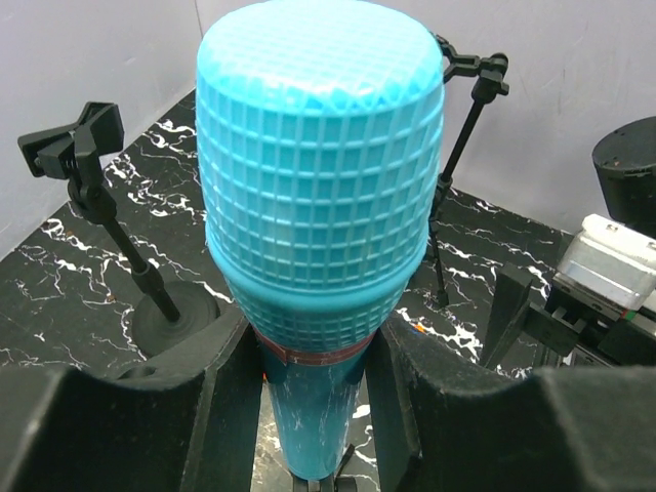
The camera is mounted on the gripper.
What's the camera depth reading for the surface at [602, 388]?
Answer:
3.3 cm.
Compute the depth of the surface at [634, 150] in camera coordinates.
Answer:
25.2 cm.
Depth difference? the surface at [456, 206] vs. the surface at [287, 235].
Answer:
58.5 cm.
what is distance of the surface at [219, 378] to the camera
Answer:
7.5 cm.
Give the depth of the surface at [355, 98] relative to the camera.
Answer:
4.9 cm.
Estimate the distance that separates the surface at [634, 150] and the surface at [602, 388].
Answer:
29.1 cm.
